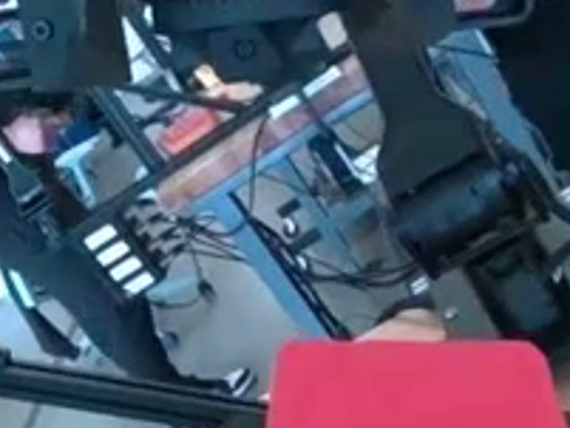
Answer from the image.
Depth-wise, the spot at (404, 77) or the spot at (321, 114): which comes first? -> spot at (404, 77)
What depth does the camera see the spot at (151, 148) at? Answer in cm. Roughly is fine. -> 208
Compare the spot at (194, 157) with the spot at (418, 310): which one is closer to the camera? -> spot at (418, 310)
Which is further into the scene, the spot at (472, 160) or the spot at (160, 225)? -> spot at (160, 225)
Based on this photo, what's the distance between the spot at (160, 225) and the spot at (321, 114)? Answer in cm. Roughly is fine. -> 45
